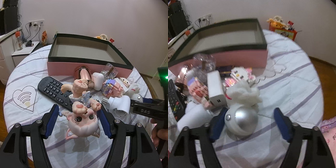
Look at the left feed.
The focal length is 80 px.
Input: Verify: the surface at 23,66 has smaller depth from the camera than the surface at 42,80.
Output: no
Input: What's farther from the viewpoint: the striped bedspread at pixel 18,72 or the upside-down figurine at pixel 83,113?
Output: It would be the striped bedspread.
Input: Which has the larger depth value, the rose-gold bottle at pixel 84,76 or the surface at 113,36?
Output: I'd go with the surface at 113,36.
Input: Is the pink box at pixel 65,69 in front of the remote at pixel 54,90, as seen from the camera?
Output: no
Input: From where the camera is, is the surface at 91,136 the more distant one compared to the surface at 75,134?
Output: yes
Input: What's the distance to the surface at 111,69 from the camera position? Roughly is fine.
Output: 0.20 m, roughly.
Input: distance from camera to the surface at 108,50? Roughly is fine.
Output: It's roughly 0.40 m from the lens.
